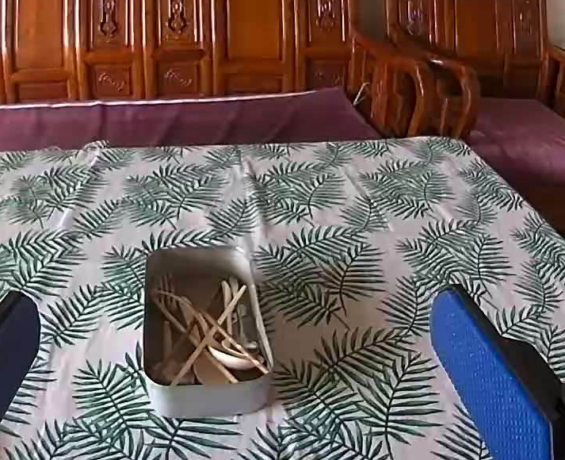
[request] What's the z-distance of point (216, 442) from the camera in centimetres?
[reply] 42.8
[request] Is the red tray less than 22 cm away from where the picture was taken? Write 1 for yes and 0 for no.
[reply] can't see any red tray
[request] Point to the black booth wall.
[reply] not in frame
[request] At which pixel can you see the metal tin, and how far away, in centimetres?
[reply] (207, 396), 43.0 cm
